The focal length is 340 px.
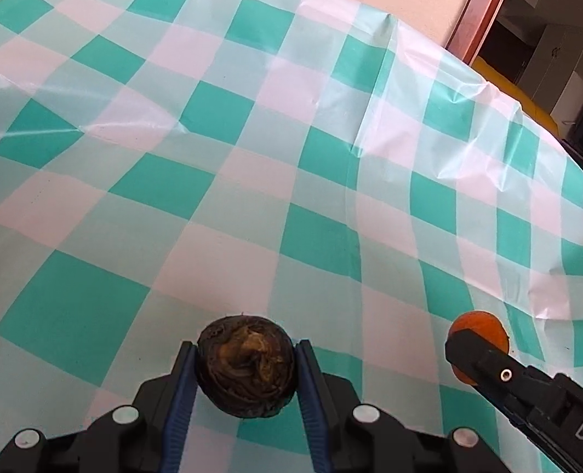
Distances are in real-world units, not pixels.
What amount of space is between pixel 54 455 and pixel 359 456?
7.5 centimetres

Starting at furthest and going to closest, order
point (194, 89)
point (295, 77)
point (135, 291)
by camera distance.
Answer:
point (295, 77) → point (194, 89) → point (135, 291)

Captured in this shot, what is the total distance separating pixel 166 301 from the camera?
150 mm

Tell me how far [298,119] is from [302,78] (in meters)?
0.046

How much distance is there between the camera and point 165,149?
9.72 inches

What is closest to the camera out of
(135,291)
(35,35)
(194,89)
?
(135,291)

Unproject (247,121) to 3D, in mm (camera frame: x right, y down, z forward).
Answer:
(-39, -107, 301)

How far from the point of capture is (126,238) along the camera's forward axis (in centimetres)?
16.8

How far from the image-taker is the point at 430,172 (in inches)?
13.36

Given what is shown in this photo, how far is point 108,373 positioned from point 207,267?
0.079 metres

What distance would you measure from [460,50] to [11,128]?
0.763 m

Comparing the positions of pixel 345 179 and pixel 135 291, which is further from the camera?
pixel 345 179

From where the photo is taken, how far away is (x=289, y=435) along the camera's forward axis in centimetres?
12.4

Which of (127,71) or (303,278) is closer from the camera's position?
(303,278)

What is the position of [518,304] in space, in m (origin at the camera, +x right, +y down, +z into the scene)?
(0.241, 0.063, 0.292)

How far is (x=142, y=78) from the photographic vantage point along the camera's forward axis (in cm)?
26.0

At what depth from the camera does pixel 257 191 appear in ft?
0.812

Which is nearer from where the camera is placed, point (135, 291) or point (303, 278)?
point (135, 291)

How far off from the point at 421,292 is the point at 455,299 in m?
0.040

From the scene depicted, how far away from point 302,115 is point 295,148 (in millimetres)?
39

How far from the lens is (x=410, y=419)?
151mm

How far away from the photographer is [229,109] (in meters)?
0.298

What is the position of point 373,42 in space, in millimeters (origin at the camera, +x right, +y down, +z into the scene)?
(92, -206, 310)
